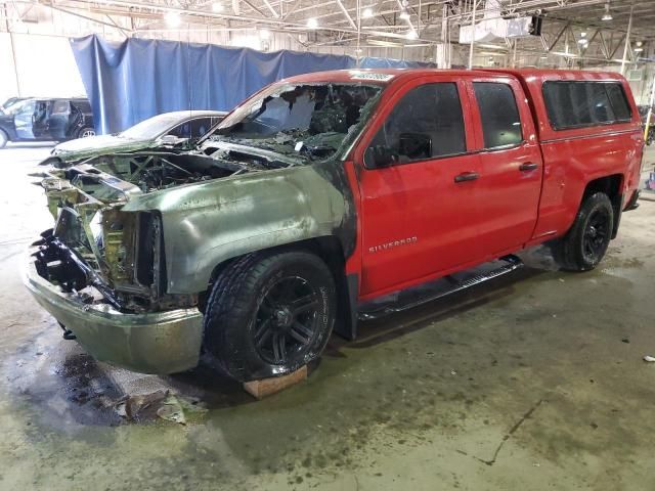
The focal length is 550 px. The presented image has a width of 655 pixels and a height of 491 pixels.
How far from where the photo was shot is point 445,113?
3.73 m

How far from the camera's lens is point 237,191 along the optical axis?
2822 mm

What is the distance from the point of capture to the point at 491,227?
411cm

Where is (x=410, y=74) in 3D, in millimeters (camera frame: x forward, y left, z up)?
(3619, -553, 1137)

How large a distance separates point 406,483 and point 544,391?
1.27 metres

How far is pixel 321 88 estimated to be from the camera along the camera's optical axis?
13.1 feet

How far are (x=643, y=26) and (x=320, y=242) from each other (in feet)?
62.1

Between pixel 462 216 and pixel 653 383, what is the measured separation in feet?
5.20

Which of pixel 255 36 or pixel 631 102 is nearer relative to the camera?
pixel 631 102

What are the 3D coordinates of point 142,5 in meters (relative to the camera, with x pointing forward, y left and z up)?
(10.51, 3.56, 4.62)

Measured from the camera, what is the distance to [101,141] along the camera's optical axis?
8.37 meters

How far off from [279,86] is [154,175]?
1.23 metres

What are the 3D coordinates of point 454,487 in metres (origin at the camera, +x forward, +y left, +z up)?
(2.48, -0.58, -1.10)

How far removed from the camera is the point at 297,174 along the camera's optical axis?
10.0 feet

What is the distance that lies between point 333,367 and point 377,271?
2.28 feet

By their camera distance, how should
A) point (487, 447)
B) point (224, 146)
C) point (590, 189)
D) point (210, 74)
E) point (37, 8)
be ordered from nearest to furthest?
1. point (487, 447)
2. point (224, 146)
3. point (590, 189)
4. point (210, 74)
5. point (37, 8)

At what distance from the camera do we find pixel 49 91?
66.6 ft

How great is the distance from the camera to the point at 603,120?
16.6ft

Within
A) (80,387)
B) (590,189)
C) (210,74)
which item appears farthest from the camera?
(210,74)

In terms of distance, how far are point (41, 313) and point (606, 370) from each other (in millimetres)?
4158

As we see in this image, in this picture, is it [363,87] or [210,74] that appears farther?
[210,74]

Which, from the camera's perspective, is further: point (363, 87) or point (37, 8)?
point (37, 8)

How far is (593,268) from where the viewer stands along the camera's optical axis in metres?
5.52
